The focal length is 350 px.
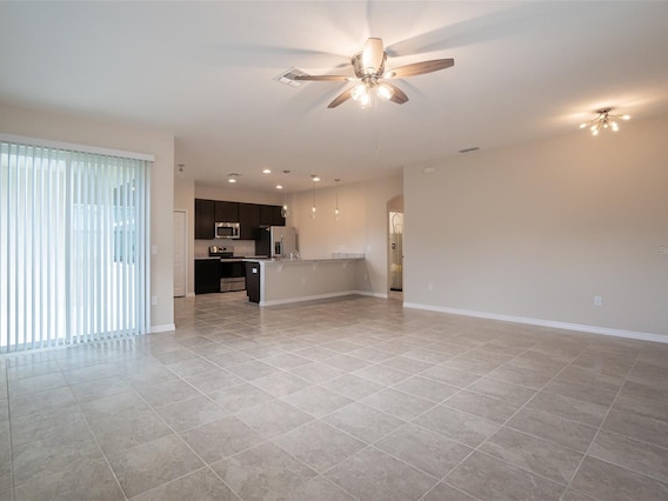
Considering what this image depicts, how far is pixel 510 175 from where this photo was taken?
554 centimetres

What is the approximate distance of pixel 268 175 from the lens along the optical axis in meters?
7.75

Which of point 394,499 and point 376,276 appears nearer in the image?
point 394,499

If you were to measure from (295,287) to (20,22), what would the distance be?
585 centimetres

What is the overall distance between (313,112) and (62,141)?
2.97 m

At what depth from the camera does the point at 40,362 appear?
3.46 m

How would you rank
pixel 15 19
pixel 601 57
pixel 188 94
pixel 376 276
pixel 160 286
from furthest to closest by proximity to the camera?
pixel 376 276 → pixel 160 286 → pixel 188 94 → pixel 601 57 → pixel 15 19

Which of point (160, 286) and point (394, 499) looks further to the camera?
point (160, 286)

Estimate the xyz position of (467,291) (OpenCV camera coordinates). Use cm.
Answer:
(232, 71, 607)

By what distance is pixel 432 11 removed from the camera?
2.34m

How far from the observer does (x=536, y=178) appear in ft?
17.3

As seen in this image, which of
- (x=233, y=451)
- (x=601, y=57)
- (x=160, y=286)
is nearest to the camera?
(x=233, y=451)

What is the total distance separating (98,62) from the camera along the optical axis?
9.56ft

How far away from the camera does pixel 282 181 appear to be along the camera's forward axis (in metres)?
8.50

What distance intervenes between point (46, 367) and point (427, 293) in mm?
5669

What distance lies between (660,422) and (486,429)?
1.21 metres

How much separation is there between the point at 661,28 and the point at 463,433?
322 cm

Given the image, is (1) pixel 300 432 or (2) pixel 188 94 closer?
(1) pixel 300 432

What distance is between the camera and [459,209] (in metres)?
6.17

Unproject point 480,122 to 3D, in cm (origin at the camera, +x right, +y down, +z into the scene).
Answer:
(187, -164, 448)

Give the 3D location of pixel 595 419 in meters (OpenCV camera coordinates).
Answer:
(1.79, 1.16, 2.41)

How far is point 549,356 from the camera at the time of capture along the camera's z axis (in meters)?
3.74

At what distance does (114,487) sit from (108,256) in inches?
131
